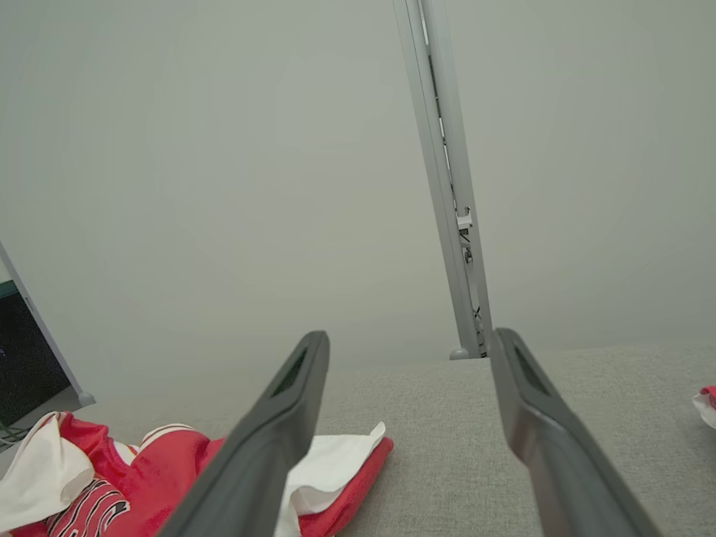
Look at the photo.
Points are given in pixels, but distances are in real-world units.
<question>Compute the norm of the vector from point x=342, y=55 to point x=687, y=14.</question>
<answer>Approx. 48 cm</answer>
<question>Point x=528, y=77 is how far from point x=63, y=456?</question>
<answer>Approx. 71 cm</answer>
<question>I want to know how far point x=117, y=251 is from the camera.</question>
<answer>Approx. 87 cm</answer>
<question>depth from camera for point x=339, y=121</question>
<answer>Approx. 68 cm</answer>
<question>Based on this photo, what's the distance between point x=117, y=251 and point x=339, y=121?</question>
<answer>Approx. 53 cm</answer>
